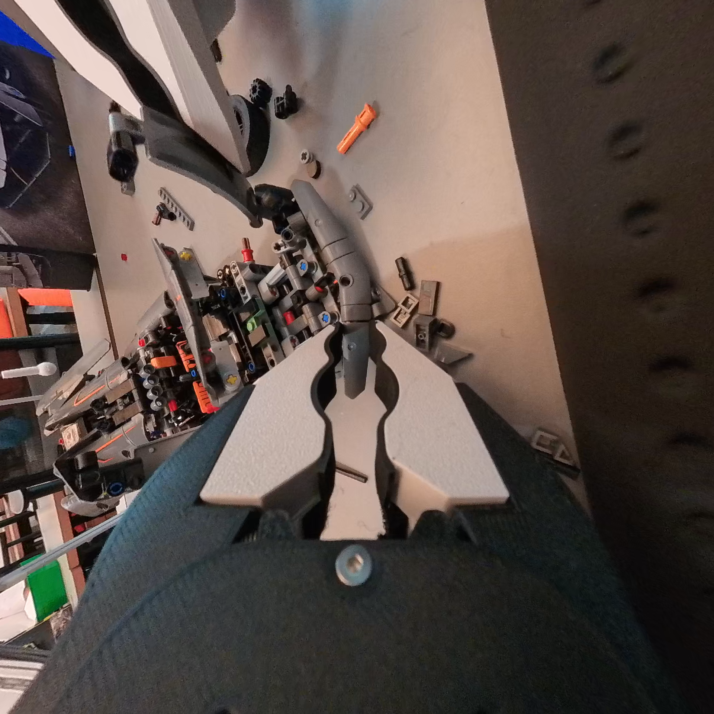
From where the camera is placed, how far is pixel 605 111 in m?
0.085

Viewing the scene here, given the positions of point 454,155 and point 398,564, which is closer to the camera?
point 398,564

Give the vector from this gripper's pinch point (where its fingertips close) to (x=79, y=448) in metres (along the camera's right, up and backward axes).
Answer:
(-0.199, -0.081, -0.063)

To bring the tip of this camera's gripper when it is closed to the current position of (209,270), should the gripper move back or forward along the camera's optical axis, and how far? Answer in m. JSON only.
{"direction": "forward", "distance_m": 0.100}

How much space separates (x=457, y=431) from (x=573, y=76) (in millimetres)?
110

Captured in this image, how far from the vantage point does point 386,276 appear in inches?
6.12

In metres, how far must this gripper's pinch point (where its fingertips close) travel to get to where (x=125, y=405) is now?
0.176

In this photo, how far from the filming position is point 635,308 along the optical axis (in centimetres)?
8.7

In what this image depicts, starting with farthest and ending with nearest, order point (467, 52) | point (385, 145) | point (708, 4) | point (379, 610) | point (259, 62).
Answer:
point (259, 62) → point (385, 145) → point (467, 52) → point (708, 4) → point (379, 610)

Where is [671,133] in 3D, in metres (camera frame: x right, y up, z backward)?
(0.082, 0.058, -0.078)

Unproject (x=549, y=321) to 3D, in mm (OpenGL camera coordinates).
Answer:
(72, 13, -112)

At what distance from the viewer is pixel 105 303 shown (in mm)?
418

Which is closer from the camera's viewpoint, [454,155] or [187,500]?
[187,500]

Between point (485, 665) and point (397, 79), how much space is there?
19.6 centimetres

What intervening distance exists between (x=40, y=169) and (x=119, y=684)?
1.890ft

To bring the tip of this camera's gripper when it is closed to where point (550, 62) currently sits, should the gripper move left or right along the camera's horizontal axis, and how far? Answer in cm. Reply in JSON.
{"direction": "right", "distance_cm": 6.0}

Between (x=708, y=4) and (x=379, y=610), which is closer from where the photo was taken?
(x=379, y=610)

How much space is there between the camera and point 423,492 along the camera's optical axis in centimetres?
6.5

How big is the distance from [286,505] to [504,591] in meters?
0.044

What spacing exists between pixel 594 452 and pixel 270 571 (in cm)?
11.1

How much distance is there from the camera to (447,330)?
0.138 metres

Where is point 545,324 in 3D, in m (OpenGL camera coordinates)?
(0.074, 0.013, -0.117)

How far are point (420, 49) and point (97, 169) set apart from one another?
0.431m

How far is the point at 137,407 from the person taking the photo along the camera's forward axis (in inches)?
7.86

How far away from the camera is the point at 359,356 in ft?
0.494

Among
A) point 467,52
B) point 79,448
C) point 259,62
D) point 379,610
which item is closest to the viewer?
point 379,610

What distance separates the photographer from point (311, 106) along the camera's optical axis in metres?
0.169
